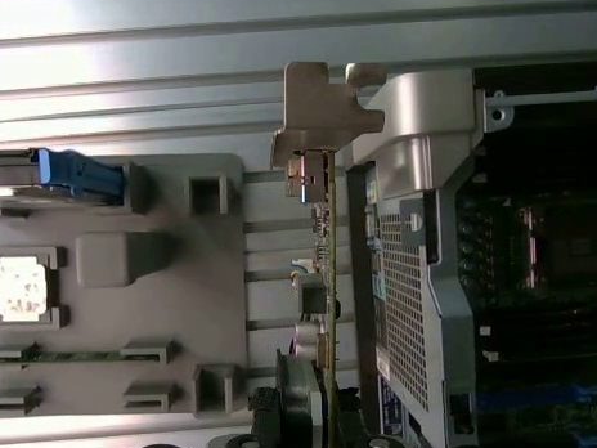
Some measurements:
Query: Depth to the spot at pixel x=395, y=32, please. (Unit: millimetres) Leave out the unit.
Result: 417
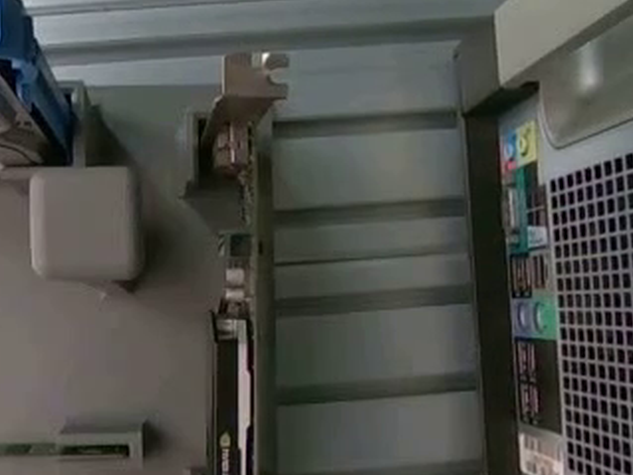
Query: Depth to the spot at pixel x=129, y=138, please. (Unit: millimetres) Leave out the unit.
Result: 344
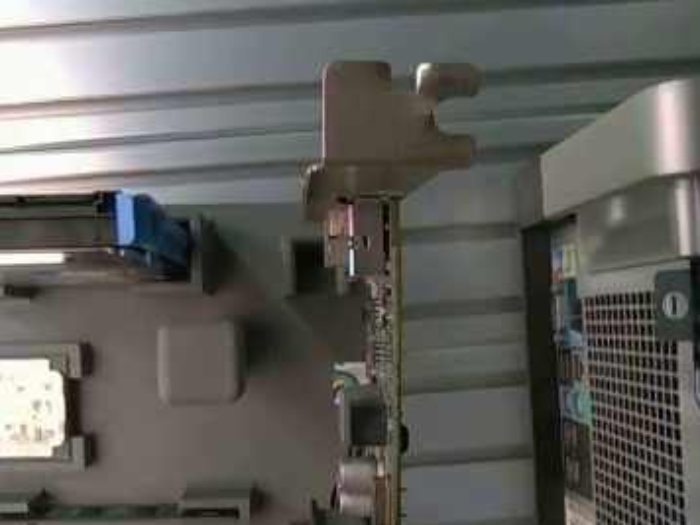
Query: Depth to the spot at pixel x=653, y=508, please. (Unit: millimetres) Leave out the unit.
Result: 297
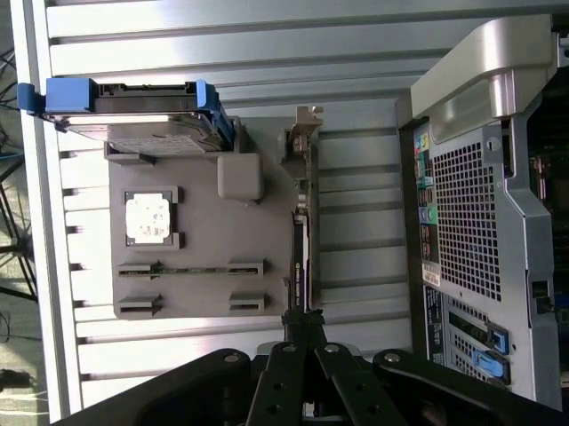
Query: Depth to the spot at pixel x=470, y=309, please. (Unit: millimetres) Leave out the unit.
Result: 294
